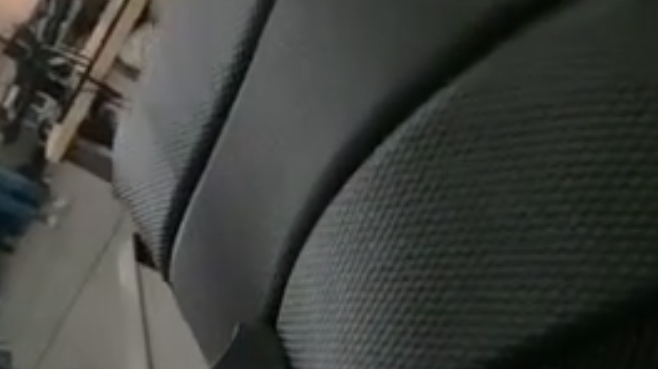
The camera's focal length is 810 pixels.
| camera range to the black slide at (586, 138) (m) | 0.083 |
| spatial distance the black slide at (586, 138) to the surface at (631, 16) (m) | 0.013 |
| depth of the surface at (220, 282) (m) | 0.116 |
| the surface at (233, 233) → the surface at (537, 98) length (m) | 0.047 |
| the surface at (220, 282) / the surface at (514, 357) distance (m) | 0.050 |
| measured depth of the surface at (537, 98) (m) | 0.086 |
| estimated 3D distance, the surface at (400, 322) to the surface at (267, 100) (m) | 0.039 |
